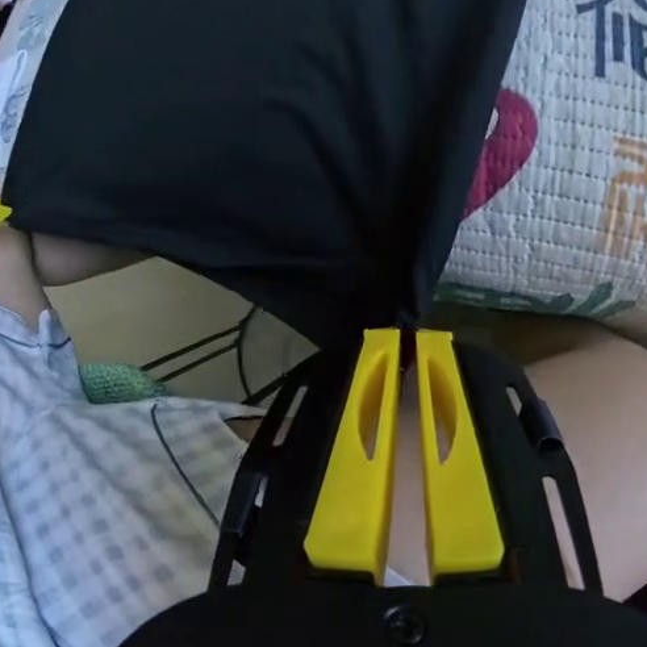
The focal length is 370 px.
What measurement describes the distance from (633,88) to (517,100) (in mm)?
75

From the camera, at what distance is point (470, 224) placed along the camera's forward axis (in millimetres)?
216

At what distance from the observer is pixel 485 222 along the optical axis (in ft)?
0.700

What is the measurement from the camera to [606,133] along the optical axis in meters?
0.158

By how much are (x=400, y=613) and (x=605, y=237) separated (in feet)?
0.755

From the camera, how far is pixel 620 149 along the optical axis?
0.156 m

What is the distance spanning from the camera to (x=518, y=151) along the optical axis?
7.39 inches

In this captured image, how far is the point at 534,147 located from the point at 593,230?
0.206 feet

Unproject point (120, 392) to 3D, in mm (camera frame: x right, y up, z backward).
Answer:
(-229, -72, -386)

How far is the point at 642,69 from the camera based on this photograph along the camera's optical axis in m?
0.135

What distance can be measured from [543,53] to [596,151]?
0.236ft

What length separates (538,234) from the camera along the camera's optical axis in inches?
7.87

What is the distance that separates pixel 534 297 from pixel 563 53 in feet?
0.550

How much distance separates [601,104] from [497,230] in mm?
105

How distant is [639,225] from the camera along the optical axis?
163 mm

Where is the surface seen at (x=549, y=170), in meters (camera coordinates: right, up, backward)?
(0.129, 0.095, -0.182)

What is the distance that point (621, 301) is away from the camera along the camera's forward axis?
0.641ft

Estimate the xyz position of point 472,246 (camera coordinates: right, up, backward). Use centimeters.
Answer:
(9.6, 5.2, -22.6)
